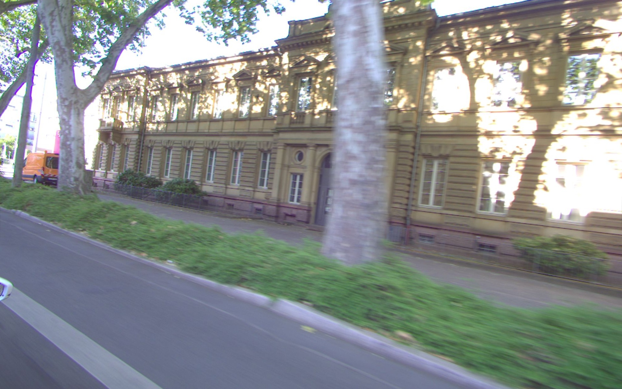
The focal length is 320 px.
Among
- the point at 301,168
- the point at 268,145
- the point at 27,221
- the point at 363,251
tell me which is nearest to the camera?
the point at 363,251

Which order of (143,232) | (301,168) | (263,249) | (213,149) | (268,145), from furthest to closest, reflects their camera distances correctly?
(213,149)
(268,145)
(301,168)
(143,232)
(263,249)

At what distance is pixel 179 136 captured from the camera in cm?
2446

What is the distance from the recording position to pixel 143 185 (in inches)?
867

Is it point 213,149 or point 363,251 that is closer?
point 363,251

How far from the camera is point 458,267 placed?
10.3 meters

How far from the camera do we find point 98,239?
23.8ft

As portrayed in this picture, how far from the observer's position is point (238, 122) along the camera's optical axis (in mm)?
21446

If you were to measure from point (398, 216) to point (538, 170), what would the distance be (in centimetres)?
571

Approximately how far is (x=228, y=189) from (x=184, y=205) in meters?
2.95

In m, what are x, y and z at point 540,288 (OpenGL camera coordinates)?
(6.03, -2.18, -8.47)

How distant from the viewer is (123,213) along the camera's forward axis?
7.74 meters

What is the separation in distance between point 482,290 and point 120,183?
23.8 m

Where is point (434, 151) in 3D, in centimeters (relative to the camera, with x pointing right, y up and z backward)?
(564, 230, -1472)

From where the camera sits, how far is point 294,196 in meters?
19.6

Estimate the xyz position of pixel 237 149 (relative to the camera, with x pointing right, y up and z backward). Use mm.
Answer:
(-4998, 3451, -21290)

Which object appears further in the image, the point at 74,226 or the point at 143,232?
the point at 74,226

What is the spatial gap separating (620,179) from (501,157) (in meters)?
3.81

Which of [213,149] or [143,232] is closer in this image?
[143,232]

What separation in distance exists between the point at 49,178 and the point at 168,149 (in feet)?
26.7

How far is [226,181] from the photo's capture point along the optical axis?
21685mm

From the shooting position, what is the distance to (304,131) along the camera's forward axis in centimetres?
1744

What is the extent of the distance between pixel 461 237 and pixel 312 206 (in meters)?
7.40
